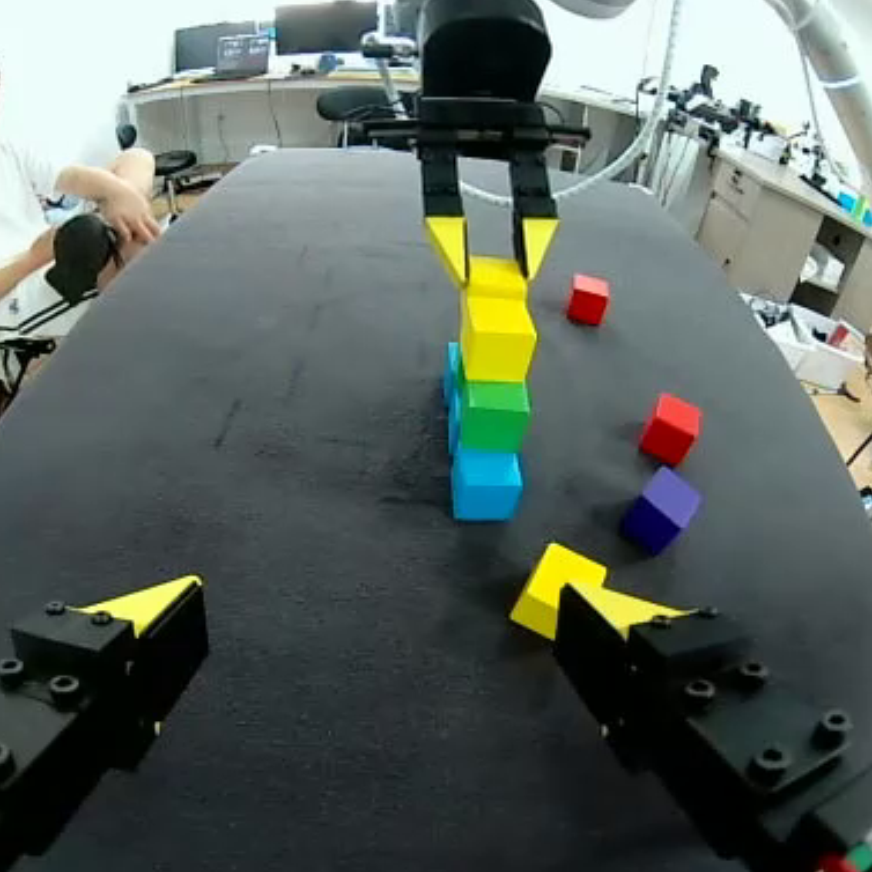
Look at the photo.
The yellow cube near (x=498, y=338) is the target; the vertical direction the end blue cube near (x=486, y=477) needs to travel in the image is up.
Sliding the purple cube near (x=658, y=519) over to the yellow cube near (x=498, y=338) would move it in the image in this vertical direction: up.
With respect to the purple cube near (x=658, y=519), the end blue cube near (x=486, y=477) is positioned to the left in the frame.
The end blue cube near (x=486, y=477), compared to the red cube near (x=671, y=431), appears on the left side in the image.
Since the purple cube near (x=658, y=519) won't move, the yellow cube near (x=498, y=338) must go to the right in the image to meet it.
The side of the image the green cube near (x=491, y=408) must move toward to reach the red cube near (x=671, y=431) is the right.
